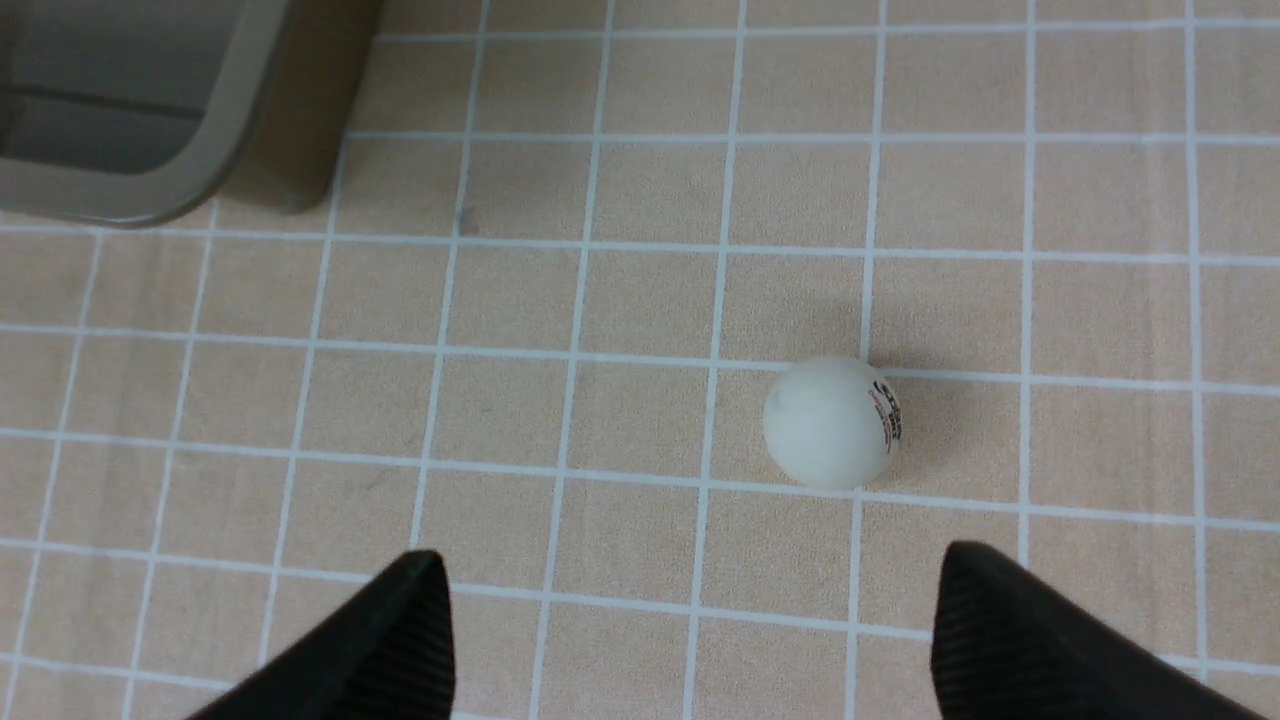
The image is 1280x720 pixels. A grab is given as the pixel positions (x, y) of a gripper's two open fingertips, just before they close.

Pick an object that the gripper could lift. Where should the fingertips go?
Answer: [[733, 420], [933, 439]]

